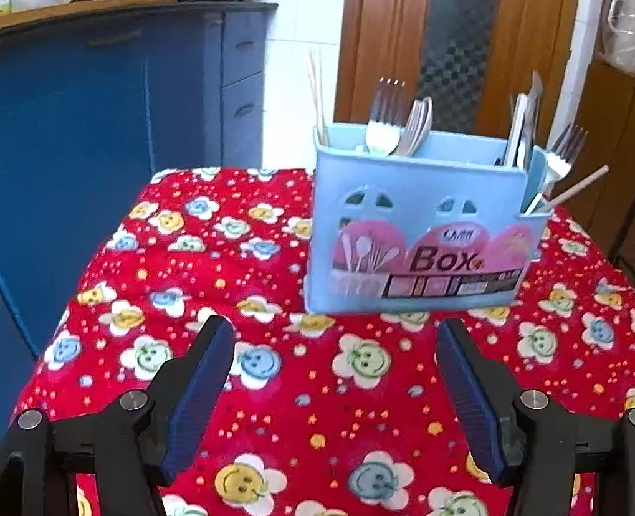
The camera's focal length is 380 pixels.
Seen from the camera, the spot at pixel (326,500) lies at a depth of 183 mm.
The distance separating the spot at pixel (110,67) and the spot at pixel (89,9) is roughly 140 mm.
From the camera's viewpoint, the closer of the spot at pixel (81,409) and the spot at pixel (110,67) is the spot at pixel (81,409).
The camera sees the spot at pixel (89,9) at a depth of 437 mm.
The distance separating the spot at pixel (81,409) and the spot at pixel (40,295) is roughly 457 mm.
